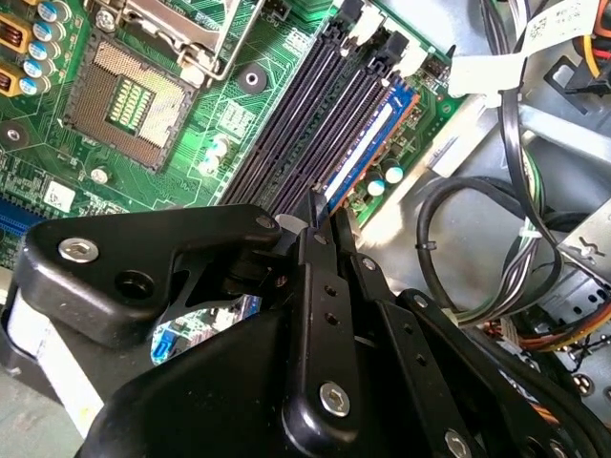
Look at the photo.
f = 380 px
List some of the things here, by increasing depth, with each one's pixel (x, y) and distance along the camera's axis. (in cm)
- black cable bundle: [495, 32]; 13.5 cm
- blue RAM module: [401, 98]; 15.1 cm
- green motherboard: [115, 126]; 16.0 cm
- black cable bundle: [500, 192]; 18.8 cm

